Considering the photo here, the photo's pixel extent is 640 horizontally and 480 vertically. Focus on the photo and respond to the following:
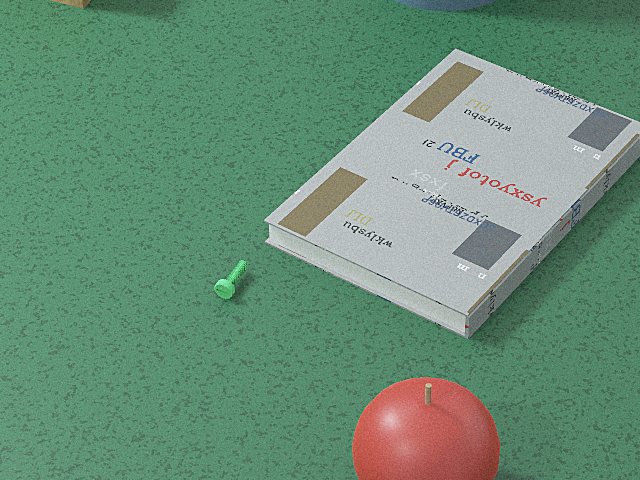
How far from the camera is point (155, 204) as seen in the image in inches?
39.40

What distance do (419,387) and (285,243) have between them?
16.8cm

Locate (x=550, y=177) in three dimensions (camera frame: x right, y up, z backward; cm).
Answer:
(11.4, 3.1, -99.0)

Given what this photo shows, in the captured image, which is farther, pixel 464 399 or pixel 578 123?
pixel 578 123

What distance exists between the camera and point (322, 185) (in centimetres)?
98.7

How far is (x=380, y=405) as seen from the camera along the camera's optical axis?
823 mm

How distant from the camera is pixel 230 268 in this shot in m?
0.964

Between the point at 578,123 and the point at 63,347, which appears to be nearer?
the point at 63,347

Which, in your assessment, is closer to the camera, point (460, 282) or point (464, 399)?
point (464, 399)

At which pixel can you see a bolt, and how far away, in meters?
(228, 284), 0.942 meters

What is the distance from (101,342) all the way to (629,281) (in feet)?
0.829

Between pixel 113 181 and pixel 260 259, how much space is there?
0.097 metres

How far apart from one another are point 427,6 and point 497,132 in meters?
0.135

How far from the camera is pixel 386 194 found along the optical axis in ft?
3.220

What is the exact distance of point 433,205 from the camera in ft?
3.198

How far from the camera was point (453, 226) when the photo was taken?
963mm

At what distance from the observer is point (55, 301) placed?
37.33 inches

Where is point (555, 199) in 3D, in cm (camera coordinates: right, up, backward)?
(11.5, 2.0, -97.7)
